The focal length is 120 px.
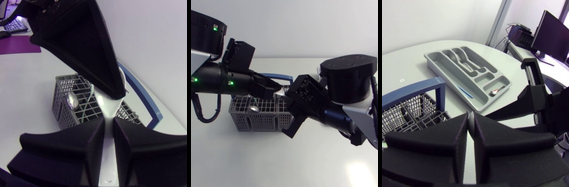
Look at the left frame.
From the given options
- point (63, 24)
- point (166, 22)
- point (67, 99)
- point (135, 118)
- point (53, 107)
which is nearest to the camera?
point (63, 24)

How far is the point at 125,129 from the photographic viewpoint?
6.6 cm

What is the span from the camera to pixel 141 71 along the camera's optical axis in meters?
0.724

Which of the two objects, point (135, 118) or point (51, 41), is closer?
point (51, 41)

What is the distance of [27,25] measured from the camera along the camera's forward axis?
0.774 m

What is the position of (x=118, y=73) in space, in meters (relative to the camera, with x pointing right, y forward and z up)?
(0.017, 0.082, 0.014)

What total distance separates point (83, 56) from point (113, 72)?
2.4 centimetres

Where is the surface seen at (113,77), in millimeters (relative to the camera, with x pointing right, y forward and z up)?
(14, 84, 12)

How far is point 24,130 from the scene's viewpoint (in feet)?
0.855

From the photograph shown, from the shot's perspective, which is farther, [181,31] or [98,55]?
[181,31]

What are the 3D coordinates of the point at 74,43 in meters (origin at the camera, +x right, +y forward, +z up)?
(-0.014, 0.079, 0.035)

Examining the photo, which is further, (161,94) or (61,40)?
(161,94)

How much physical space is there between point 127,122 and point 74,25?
0.256 feet

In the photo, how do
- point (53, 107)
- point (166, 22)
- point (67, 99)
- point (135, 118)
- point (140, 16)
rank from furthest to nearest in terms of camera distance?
point (140, 16) → point (166, 22) → point (53, 107) → point (135, 118) → point (67, 99)

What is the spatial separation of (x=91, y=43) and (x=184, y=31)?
68.2cm

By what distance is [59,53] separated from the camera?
7.7cm

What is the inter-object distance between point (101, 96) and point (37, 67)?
44.7cm

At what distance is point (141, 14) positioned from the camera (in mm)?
625

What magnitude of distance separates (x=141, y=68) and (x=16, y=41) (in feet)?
2.622

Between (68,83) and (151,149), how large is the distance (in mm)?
259

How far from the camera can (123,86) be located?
0.087 meters

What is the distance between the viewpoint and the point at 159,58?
0.601 meters

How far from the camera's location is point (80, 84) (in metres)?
0.283
